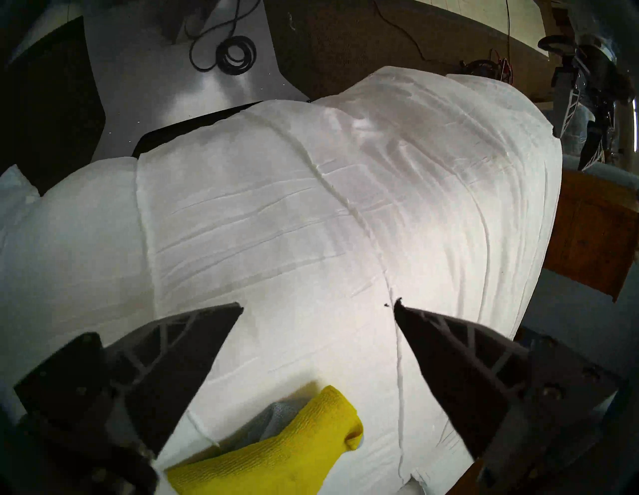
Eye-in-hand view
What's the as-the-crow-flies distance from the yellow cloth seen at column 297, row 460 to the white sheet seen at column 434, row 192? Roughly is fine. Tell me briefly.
Roughly 13 inches.
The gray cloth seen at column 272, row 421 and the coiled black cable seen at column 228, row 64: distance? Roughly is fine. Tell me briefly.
Around 33 inches.
